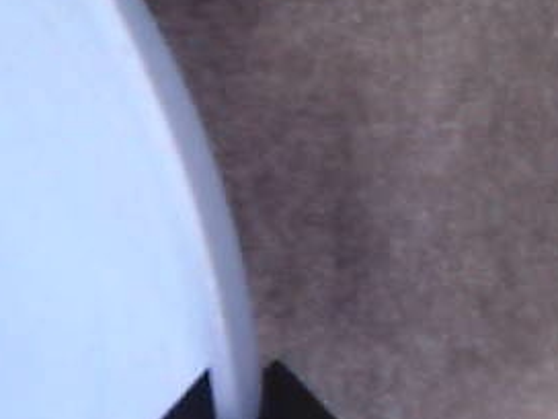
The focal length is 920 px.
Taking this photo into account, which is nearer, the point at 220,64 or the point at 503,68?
the point at 503,68

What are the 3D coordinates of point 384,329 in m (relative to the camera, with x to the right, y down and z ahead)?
(0.023, 0.026, 0.205)

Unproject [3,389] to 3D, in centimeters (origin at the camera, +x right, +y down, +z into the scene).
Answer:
(-4.8, 3.1, 16.3)

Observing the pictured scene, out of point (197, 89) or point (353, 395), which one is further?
point (197, 89)

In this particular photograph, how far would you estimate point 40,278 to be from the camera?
14.9 centimetres

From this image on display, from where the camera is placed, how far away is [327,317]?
0.690 ft

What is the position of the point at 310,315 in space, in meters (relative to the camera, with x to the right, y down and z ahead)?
(0.007, 0.024, 0.212)

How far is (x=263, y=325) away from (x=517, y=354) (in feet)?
0.189

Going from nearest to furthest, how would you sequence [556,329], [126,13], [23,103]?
[126,13] → [23,103] → [556,329]

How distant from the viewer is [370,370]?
0.205 meters

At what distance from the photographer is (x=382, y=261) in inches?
8.11

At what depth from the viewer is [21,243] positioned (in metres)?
0.151

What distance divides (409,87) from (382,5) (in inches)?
0.82

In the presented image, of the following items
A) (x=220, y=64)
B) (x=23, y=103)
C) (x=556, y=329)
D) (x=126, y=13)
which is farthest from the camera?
(x=220, y=64)

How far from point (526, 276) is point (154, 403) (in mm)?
92

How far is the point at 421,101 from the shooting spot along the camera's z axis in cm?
20.6

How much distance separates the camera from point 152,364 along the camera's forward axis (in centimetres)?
13.3

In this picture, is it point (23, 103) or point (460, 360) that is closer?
point (23, 103)

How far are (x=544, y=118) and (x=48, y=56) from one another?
108mm

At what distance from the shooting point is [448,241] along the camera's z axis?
0.200 meters

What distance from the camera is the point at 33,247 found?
0.149 metres

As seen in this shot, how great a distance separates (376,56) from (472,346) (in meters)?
0.068

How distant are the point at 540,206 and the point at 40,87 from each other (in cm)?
10.7
